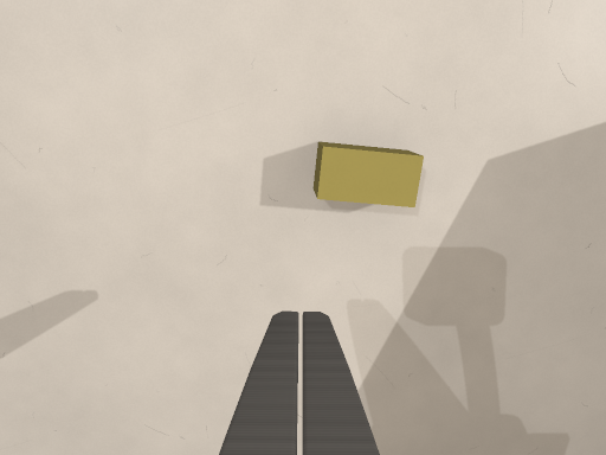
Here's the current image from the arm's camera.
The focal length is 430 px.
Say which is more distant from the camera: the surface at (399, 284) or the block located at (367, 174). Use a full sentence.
Of the surface at (399, 284) and the block located at (367, 174), the one sitting further away is the surface at (399, 284).
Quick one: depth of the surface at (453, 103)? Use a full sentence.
The surface at (453, 103) sits 185 mm from the camera.
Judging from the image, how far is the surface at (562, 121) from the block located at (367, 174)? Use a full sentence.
The distance of the surface at (562, 121) from the block located at (367, 174) is about 96 mm.
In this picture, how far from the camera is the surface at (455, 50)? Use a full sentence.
The photo places the surface at (455, 50) at a depth of 179 mm.
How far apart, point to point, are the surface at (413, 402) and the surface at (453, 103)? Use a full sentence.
Taking depth into account, the surface at (413, 402) and the surface at (453, 103) are 152 mm apart.
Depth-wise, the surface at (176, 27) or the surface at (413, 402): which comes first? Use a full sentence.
From the camera's viewpoint, the closer of the surface at (176, 27) and the surface at (413, 402) is the surface at (176, 27).
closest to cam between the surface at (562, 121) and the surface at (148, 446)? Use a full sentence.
Depth-wise, of the surface at (562, 121) and the surface at (148, 446), the nearer is the surface at (562, 121).
